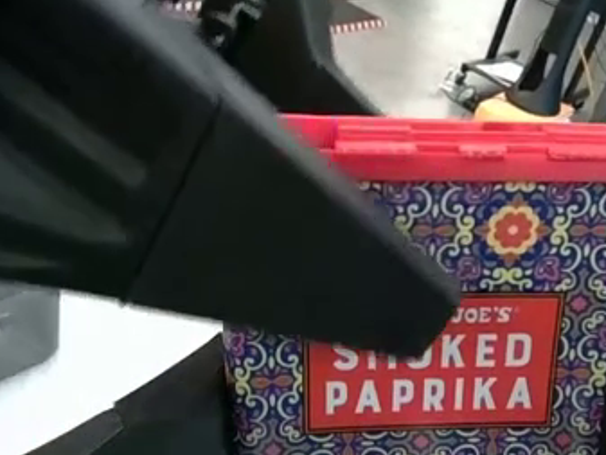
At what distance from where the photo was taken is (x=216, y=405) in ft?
0.277

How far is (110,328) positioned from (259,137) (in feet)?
1.502

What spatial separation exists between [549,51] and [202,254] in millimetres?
2365

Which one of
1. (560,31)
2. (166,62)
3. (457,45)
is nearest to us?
(166,62)

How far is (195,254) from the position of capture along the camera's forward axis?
0.076m

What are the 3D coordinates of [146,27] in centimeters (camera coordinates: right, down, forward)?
(-1.8, -2.3, 7.3)

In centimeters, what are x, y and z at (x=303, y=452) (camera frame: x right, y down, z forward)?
(0.0, 3.3, 8.4)

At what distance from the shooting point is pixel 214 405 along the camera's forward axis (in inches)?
3.29

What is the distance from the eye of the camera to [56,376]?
448 millimetres

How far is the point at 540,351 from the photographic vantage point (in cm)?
8.1

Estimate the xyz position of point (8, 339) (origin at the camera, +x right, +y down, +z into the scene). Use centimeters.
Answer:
(-19.7, 7.6, 41.1)

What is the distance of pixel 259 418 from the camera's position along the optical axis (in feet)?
0.275

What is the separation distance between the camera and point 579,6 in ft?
7.032

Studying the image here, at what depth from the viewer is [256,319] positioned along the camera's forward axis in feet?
0.253

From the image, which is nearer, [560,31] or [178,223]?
[178,223]

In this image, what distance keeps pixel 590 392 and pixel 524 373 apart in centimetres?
1.1

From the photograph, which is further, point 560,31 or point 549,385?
point 560,31

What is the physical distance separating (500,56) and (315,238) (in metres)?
2.898

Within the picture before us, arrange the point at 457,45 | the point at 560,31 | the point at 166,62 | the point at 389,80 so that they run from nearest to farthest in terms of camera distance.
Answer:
the point at 166,62, the point at 560,31, the point at 389,80, the point at 457,45

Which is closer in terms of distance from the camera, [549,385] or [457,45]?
[549,385]

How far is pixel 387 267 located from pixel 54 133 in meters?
0.044

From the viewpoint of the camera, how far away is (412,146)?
77 mm
